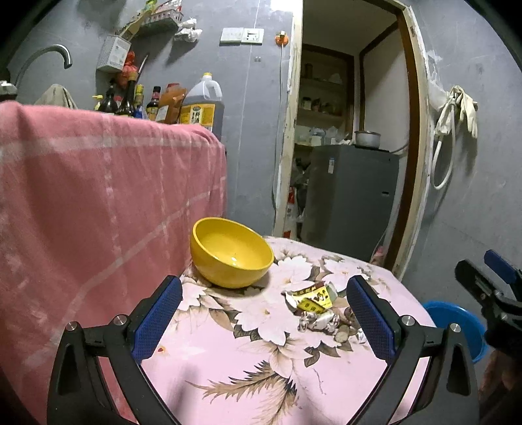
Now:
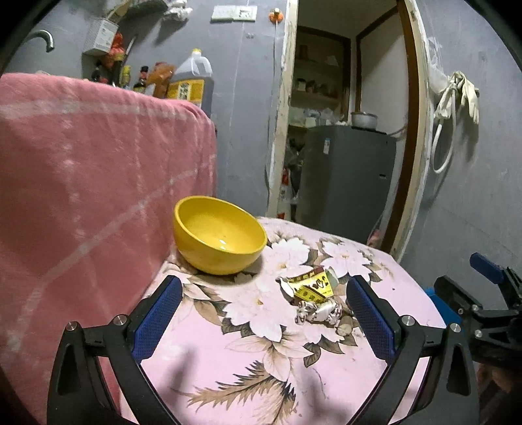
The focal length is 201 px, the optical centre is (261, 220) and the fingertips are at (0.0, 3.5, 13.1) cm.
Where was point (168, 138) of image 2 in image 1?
[186, 165]
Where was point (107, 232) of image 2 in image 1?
[137, 248]
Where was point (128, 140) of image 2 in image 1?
[154, 169]
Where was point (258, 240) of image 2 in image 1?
[265, 257]
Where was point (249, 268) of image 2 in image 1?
[257, 283]
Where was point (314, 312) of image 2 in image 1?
[315, 321]
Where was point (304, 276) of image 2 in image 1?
[306, 290]
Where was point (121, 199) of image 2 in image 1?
[149, 221]
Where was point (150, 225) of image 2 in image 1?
[170, 243]
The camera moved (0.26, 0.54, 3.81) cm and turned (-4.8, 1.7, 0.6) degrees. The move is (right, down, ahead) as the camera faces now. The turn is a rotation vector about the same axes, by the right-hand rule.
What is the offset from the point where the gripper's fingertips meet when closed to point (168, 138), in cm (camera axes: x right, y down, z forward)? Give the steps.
In image 1: (186, 165)
Lens distortion: too large to triangulate
Estimated depth ≈ 25.4 cm
Right of the camera ≈ -13.7 cm
Down from the camera ≈ -11.9 cm
From the fingertips = (right, down, depth) - fingertips = (-13.7, -11.9, 25.4) - (0.0, 3.5, 13.1) = (-13.7, -15.4, 12.3) cm
Would the fingertips close on that exact spot? no
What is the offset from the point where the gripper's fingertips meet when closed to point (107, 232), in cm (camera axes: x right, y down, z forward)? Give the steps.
In image 1: (137, 248)
Lens distortion: too large to triangulate
Estimated depth ≈ 14.2 cm
Right of the camera ≈ -14.0 cm
Down from the camera ≈ 1.1 cm
From the fingertips = (right, down, depth) - fingertips = (-14.0, 1.1, 14.2) - (0.0, 3.5, 13.1) = (-14.0, -2.4, 1.1) cm
Would the fingertips close on that exact spot? no
